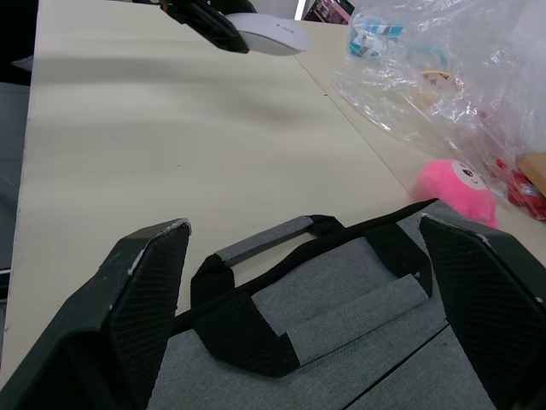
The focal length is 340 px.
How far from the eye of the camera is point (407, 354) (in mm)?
204

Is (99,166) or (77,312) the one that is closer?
(77,312)

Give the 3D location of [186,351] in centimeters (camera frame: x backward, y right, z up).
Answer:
(-18.2, -4.7, -8.0)

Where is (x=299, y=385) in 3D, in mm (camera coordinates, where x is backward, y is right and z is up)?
(-178, 14, -96)

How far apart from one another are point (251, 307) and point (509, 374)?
15.3cm

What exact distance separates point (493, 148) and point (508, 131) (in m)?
0.028

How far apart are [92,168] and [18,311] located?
0.140 metres

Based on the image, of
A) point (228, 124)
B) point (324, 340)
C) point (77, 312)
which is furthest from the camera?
point (228, 124)

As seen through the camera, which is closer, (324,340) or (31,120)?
(324,340)

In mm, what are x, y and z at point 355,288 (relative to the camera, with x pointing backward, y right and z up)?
(-225, 54, -56)

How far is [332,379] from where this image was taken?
0.184m

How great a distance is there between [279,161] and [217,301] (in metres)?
0.216

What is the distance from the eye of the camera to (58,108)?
1.181 ft

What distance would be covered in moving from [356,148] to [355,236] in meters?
0.215

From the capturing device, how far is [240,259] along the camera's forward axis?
0.282 meters

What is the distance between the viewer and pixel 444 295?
9.0 centimetres

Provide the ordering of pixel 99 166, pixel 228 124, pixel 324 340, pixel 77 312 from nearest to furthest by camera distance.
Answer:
1. pixel 77 312
2. pixel 324 340
3. pixel 99 166
4. pixel 228 124

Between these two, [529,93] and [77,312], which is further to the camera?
[529,93]

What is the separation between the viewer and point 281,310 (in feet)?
0.671

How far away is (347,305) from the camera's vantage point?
21.3cm

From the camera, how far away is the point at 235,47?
35.9cm

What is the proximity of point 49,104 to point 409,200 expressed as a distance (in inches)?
16.40

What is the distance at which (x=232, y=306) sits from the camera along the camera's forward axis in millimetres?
202
